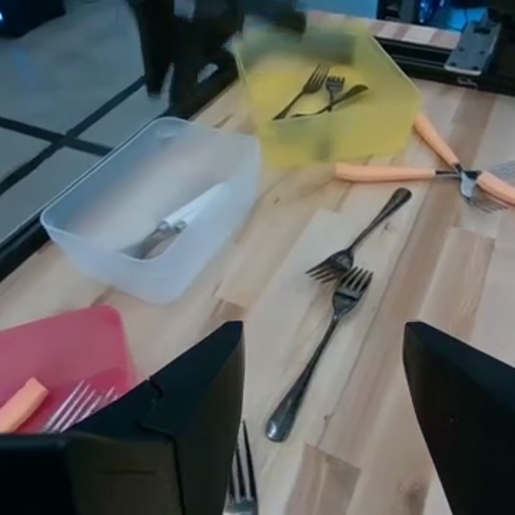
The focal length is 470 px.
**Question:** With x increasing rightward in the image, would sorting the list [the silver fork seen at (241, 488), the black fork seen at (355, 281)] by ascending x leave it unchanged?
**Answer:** yes

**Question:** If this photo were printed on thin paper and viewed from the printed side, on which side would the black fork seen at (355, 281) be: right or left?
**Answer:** right

